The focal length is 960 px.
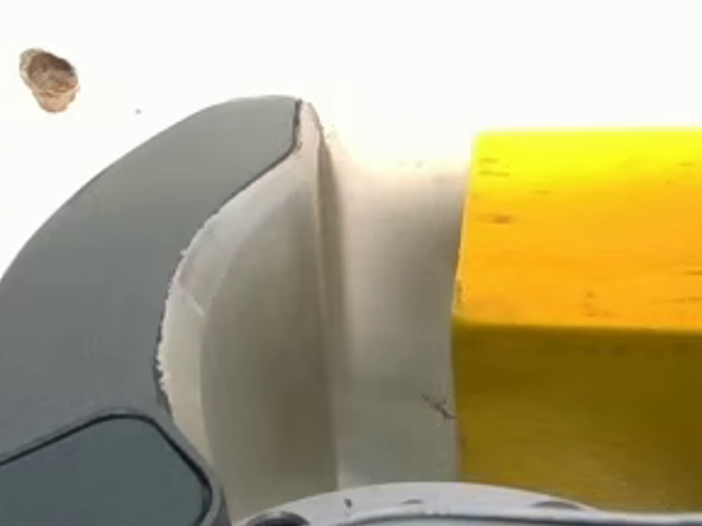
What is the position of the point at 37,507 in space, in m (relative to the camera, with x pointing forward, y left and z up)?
(0.069, 0.023, -0.018)

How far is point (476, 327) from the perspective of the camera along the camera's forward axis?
0.102 meters

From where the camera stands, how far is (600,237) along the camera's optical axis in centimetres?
10.9

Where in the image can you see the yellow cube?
(652, 310)

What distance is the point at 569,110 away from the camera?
5.09 inches

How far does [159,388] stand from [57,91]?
80mm

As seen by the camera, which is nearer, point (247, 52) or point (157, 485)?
point (157, 485)

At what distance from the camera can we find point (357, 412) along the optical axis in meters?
0.172

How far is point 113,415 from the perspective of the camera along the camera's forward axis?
7.4 cm

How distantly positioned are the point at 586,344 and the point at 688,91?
0.145 feet

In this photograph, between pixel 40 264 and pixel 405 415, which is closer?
pixel 40 264

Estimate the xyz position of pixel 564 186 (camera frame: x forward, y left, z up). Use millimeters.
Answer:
(118, -26, 10)

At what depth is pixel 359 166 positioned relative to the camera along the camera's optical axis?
0.461 ft

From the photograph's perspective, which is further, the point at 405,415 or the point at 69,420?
the point at 405,415

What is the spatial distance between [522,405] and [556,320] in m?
0.012

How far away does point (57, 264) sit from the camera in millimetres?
89

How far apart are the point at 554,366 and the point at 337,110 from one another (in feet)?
0.170

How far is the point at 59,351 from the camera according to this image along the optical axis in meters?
0.080
